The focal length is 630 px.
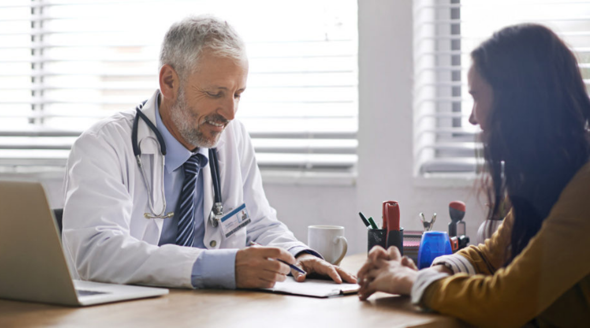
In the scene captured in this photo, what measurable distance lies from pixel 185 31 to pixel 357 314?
1043 mm

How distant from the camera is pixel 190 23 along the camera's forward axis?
1854 mm

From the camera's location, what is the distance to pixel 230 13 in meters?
2.80

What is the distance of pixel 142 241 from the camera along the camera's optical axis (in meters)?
1.49

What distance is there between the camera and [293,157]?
276 centimetres

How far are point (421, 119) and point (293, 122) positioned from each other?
1.81 ft

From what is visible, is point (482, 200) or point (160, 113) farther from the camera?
point (482, 200)

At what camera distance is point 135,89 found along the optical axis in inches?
116

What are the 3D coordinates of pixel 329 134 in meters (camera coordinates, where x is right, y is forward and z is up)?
(0.15, 2.70, 0.13)

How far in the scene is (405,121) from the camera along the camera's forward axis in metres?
2.53

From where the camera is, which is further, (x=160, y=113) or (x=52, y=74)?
(x=52, y=74)

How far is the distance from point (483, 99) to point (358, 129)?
4.15ft

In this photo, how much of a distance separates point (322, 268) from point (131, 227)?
57 centimetres

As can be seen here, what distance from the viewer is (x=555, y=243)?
1.12m

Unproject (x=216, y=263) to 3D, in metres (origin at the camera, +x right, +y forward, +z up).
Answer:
(-0.17, 1.41, -0.22)

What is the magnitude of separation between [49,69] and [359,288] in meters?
2.23

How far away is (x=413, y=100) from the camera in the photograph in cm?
253

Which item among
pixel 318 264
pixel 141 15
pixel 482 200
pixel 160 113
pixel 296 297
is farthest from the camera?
pixel 141 15

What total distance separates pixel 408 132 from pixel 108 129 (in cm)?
123

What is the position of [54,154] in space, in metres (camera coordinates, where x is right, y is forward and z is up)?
(-1.15, 3.02, 0.05)

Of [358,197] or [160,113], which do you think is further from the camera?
[358,197]

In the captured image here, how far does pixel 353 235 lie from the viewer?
263 centimetres

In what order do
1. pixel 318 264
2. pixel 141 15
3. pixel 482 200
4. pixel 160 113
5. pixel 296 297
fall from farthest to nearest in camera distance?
pixel 141 15, pixel 482 200, pixel 160 113, pixel 318 264, pixel 296 297
